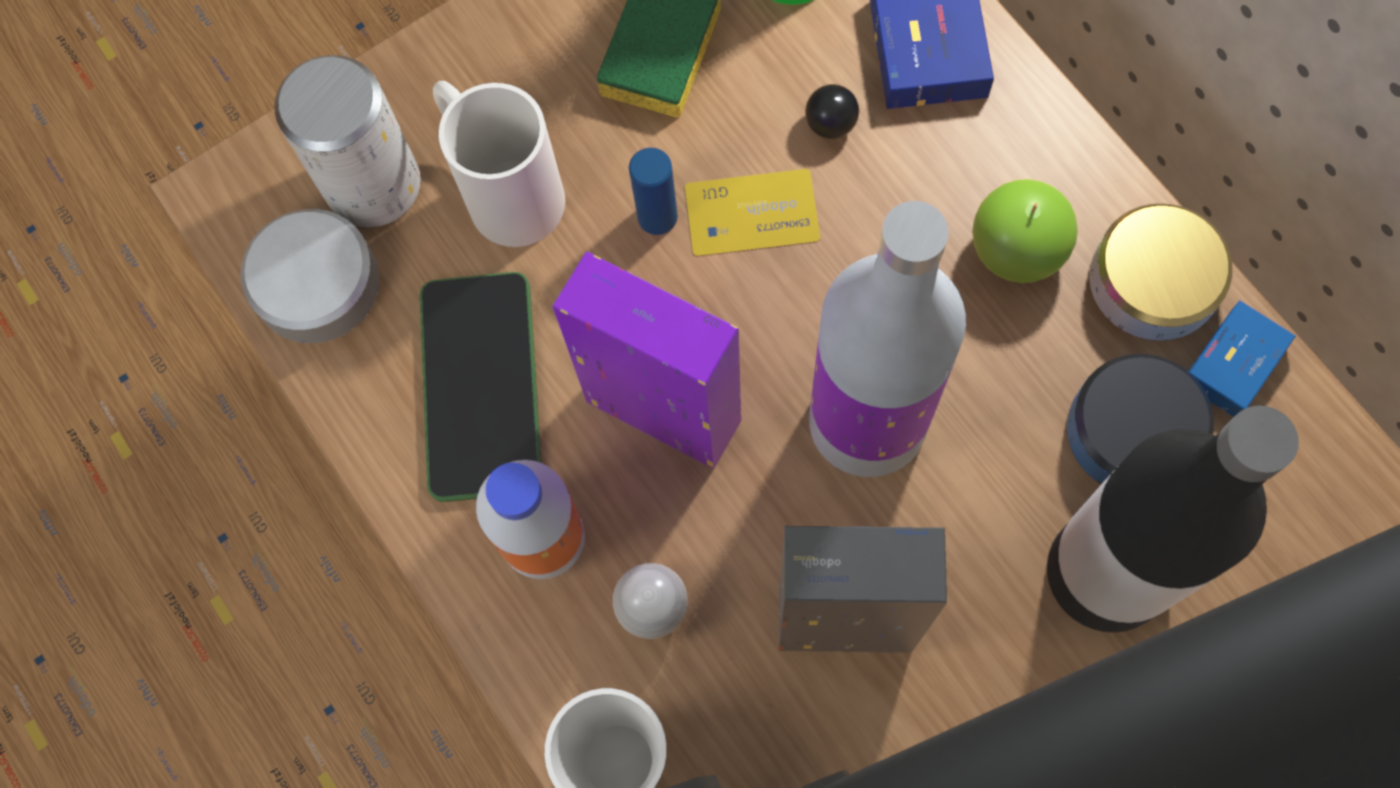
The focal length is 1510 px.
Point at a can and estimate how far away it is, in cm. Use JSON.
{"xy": [348, 139], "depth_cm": 91.5}
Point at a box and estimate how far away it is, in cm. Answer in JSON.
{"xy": [652, 358], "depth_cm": 80.8}
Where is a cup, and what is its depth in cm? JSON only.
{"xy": [605, 742], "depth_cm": 91.5}
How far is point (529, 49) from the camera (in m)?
1.066
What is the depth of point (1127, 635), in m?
0.928
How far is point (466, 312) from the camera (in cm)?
99.8
